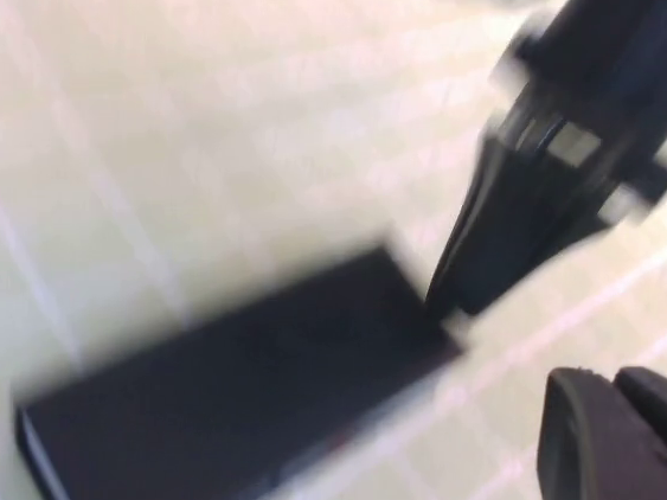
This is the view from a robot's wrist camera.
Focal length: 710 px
Q: For this image, determine the depth of pixel <597, 313>.
A. 194 mm
B. 409 mm
A: B
Q: Where along the depth axis is pixel <76, 40>, counting from the camera?
A. 39 mm
B. 395 mm
C. 182 mm
D. 84 mm
A: B
Q: Compute the depth of pixel <238, 116> in camera coordinates.
A. 403 mm
B. 649 mm
A: A
Q: Looking at this photo, what's the depth of pixel <79, 82>?
A. 148 mm
B. 238 mm
C. 381 mm
D. 92 mm
A: C
